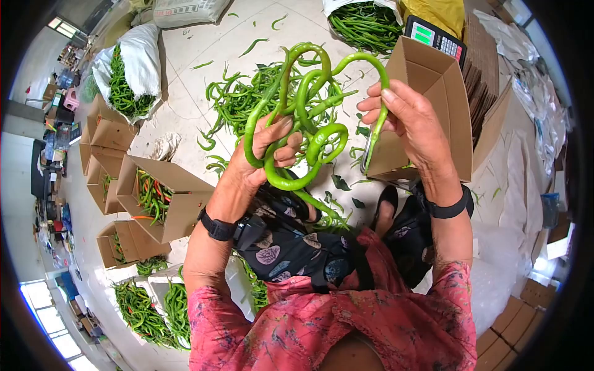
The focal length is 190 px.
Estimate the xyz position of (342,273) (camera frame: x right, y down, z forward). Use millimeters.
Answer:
(112, 212, 358)

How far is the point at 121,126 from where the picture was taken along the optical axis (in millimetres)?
824

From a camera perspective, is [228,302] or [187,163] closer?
[228,302]

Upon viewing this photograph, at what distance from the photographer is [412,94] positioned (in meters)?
0.18

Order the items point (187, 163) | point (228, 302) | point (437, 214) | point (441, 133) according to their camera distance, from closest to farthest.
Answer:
1. point (441, 133)
2. point (437, 214)
3. point (228, 302)
4. point (187, 163)

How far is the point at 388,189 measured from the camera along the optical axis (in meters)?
0.71

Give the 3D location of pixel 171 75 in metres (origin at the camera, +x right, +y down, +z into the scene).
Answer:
(-0.779, -0.657, 0.948)

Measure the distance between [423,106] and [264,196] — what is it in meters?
0.32

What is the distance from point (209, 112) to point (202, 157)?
0.755 ft

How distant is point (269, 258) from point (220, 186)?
207 millimetres

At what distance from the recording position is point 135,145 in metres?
0.95

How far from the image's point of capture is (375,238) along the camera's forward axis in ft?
1.50

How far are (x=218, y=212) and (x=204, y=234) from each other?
0.05 meters

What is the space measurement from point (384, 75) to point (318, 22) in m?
0.96

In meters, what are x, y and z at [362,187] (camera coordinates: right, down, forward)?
(0.291, 0.051, 0.726)

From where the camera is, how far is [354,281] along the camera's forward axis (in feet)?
1.10

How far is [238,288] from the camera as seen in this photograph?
65.6 centimetres

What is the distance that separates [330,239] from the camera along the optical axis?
1.623 ft

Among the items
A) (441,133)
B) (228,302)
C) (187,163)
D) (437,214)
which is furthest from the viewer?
(187,163)

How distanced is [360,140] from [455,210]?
0.58 m

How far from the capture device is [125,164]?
54.3 cm
